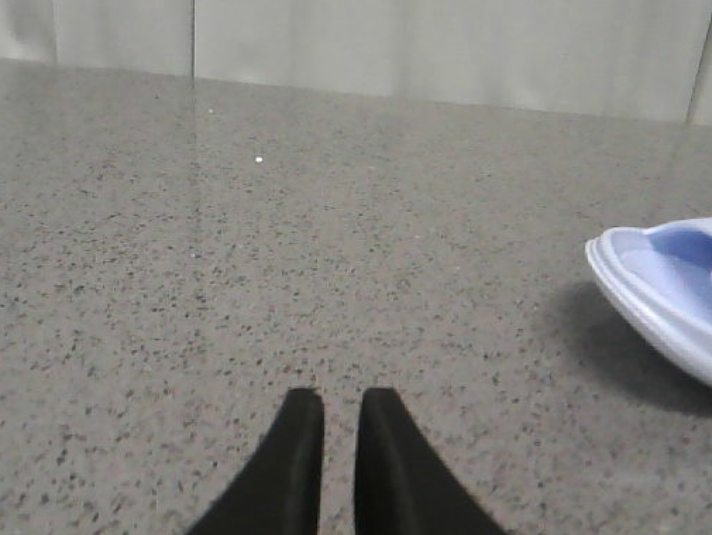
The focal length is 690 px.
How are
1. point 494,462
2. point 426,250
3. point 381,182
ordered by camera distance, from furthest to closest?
1. point 381,182
2. point 426,250
3. point 494,462

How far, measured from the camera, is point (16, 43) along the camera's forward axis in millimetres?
584

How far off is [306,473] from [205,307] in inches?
8.13

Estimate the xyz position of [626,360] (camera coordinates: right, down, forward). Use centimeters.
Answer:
(10.7, 3.7, 28.1)

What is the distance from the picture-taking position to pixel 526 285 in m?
0.33

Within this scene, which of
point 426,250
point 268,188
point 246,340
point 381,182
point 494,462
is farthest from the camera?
point 381,182

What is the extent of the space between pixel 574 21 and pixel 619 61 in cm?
5.2

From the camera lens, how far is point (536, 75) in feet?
1.95

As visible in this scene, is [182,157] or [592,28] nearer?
[182,157]

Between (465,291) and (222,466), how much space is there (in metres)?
0.15

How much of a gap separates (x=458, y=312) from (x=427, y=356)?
0.04 metres

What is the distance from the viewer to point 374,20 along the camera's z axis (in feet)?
1.89

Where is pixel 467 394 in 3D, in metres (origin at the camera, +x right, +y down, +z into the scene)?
(0.040, 0.045, 0.251)

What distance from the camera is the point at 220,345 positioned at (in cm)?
26.3

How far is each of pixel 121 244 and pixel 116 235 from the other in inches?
0.43

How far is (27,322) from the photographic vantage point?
0.863 feet

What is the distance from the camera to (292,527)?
75 mm

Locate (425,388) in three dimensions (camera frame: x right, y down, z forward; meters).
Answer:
(0.025, 0.043, 0.252)

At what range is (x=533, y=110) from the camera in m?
0.60

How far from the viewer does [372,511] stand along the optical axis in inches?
3.70

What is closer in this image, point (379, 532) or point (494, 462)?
point (379, 532)

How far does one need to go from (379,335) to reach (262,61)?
385 mm

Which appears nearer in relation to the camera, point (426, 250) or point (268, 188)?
point (426, 250)
